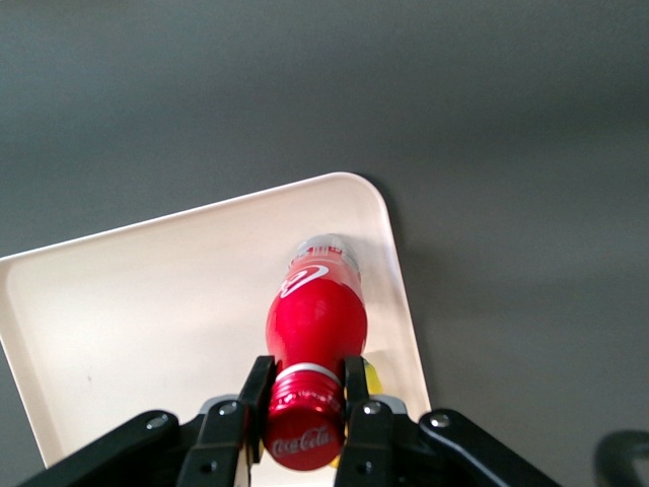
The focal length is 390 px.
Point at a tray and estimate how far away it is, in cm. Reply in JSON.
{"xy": [152, 304], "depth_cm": 33.0}
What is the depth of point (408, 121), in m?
0.278
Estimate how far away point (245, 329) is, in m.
0.320
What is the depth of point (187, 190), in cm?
31.1
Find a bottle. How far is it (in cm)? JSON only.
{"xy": [314, 320], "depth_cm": 15.8}
